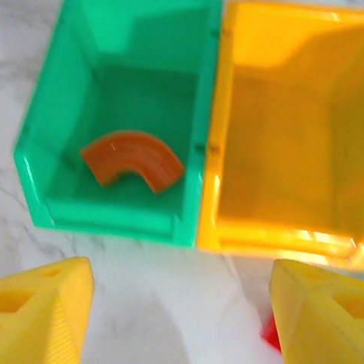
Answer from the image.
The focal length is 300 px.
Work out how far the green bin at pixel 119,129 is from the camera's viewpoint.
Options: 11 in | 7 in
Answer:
11 in
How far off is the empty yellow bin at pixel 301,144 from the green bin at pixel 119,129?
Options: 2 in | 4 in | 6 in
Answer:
6 in
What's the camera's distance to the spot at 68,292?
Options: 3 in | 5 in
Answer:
3 in
